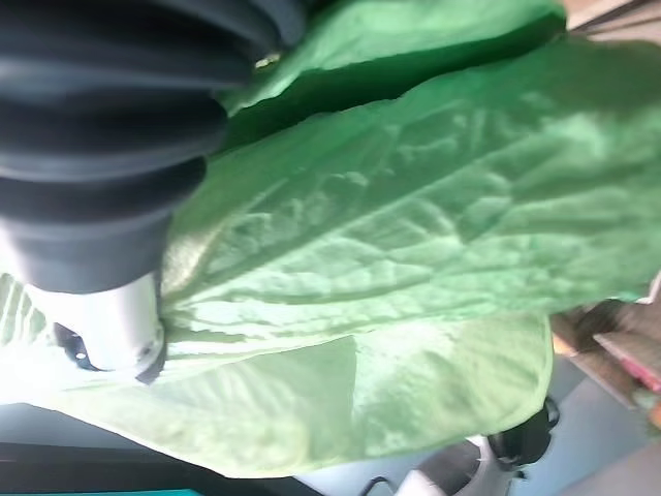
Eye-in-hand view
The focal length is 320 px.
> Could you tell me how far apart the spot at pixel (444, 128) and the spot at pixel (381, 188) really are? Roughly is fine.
Roughly 19 mm.
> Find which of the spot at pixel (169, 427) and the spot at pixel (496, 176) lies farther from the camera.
The spot at pixel (169, 427) is the farther one.
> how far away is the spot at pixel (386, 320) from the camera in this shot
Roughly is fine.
Roughly 96 mm from the viewpoint.
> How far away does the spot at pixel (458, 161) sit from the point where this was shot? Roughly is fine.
About 72 mm.
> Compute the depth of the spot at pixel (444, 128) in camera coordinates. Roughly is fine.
Close to 74 mm.
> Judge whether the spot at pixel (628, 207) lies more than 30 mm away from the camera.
yep
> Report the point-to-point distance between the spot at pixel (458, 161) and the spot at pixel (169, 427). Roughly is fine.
Approximately 157 mm.
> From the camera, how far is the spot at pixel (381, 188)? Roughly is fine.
I'd say 77 mm.
